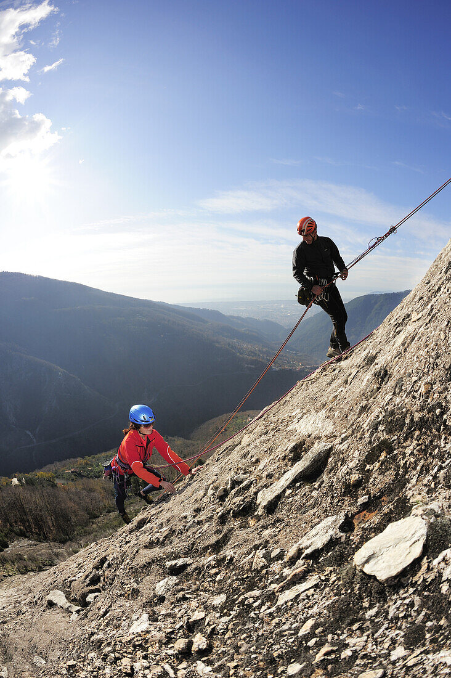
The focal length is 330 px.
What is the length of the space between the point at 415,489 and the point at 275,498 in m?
2.18

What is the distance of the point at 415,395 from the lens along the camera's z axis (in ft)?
14.4

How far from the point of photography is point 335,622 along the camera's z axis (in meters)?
3.32

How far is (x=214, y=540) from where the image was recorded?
5.50 metres

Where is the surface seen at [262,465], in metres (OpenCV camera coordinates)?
(0.69, 2.40, 6.30)

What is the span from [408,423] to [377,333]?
3.10 metres

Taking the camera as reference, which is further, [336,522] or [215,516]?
[215,516]

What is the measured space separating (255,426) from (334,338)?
3.14 metres

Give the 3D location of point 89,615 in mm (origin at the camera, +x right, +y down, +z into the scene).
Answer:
(-2471, 5004, 6020)

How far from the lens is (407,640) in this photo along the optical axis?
278 centimetres

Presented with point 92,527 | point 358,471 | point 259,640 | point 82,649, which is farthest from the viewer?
point 92,527

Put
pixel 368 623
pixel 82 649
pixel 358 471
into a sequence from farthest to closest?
pixel 82 649 > pixel 358 471 > pixel 368 623

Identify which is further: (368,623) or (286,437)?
(286,437)

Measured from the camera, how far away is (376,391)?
5168 mm

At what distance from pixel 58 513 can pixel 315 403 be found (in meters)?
45.8

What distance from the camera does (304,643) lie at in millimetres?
3342

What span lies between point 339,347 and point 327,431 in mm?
3790

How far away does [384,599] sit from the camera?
3178mm

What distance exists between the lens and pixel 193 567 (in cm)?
529

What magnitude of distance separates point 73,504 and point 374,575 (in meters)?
57.4

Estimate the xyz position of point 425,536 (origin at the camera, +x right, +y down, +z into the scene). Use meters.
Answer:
(1.93, 1.90, 3.20)

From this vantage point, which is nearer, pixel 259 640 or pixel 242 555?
pixel 259 640

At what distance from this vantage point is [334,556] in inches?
150
